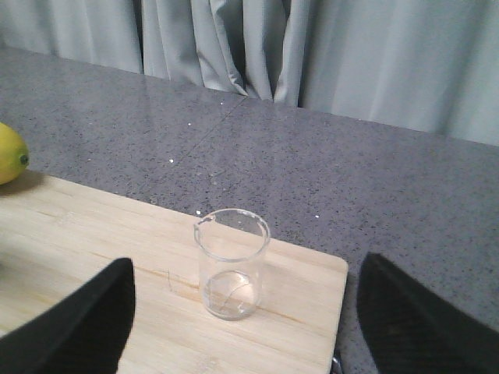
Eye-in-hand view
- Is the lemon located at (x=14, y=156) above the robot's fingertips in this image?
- Yes
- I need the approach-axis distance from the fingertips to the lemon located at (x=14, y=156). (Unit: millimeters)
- 233 mm
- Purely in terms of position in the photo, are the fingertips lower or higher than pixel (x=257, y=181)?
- Lower
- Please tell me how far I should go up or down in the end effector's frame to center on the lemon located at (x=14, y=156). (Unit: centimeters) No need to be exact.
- Down 3 cm
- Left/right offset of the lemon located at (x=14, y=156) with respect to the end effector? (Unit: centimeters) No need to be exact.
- Left 21 cm
